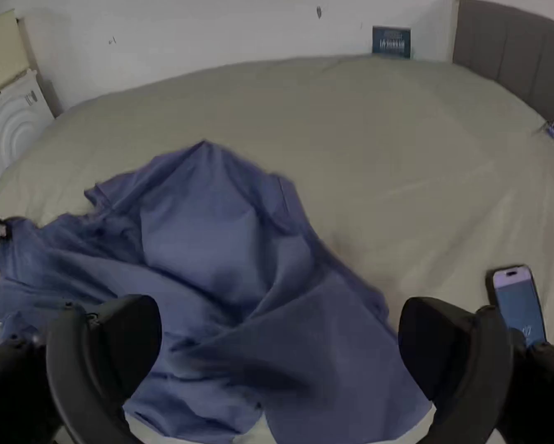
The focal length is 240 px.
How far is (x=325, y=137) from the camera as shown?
0.353 metres

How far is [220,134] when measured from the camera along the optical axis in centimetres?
40.3

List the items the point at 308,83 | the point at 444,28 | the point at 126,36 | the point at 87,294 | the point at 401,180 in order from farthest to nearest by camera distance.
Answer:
the point at 126,36, the point at 444,28, the point at 308,83, the point at 401,180, the point at 87,294

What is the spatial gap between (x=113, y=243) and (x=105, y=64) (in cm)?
115.7

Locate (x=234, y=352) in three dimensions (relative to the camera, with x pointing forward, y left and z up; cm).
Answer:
(17.7, 3.5, -10.9)

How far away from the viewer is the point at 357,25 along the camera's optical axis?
25.94 inches

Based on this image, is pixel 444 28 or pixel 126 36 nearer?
pixel 444 28

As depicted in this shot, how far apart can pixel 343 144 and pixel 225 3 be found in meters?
0.825

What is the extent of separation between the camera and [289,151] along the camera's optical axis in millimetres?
340

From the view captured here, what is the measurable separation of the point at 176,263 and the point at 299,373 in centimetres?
15.7

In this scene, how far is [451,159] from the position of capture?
0.918 ft

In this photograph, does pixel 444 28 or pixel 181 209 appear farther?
pixel 444 28

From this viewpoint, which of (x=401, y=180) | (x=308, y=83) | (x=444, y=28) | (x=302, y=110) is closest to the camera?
(x=401, y=180)

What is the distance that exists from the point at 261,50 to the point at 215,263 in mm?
911

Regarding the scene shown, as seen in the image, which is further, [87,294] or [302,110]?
[302,110]

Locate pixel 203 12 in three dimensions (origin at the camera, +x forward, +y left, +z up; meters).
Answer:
(0.644, 0.307, 0.809)

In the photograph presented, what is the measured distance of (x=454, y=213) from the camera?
231 millimetres

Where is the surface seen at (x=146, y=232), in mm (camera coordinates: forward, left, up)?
(255, 155, -17)

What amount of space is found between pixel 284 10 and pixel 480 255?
968 mm

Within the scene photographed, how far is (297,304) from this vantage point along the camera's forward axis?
19.5cm

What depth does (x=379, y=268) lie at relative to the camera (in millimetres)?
215

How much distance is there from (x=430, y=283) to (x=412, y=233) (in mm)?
60

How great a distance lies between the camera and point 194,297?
0.206 m
